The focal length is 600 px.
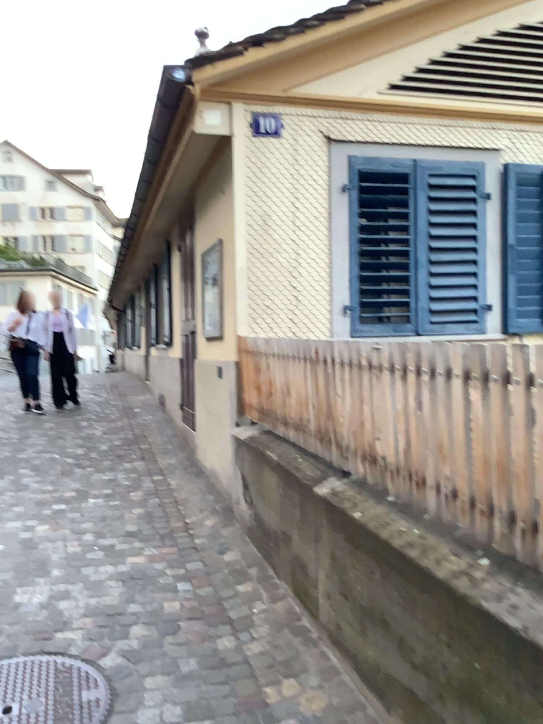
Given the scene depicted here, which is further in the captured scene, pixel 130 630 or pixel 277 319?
pixel 277 319

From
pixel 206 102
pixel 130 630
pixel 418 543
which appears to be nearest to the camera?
pixel 418 543

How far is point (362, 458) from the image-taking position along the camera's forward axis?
2318 mm

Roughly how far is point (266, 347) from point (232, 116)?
1824mm

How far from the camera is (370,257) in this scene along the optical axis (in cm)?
432

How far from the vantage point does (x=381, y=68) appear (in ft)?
13.9

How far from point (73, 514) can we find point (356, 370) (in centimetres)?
261

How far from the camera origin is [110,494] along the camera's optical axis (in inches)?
177

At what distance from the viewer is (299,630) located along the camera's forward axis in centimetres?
259

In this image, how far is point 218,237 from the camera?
14.6ft

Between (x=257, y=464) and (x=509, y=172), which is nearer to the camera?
(x=257, y=464)

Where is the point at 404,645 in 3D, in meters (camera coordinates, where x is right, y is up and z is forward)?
(0.42, -0.91, 1.87)

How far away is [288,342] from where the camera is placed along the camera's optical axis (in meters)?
2.97

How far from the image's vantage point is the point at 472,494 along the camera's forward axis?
168 centimetres

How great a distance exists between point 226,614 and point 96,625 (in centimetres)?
58

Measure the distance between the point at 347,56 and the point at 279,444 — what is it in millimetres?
2810

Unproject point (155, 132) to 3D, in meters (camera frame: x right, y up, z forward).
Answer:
(-0.85, 1.64, 4.44)

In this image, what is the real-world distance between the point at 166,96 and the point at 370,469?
3011 mm

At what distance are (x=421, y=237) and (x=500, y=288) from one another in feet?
2.37

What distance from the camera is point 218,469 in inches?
180

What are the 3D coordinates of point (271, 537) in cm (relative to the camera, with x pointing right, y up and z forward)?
(1, -98, 320)

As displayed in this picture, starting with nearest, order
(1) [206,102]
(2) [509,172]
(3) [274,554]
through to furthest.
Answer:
1. (3) [274,554]
2. (1) [206,102]
3. (2) [509,172]
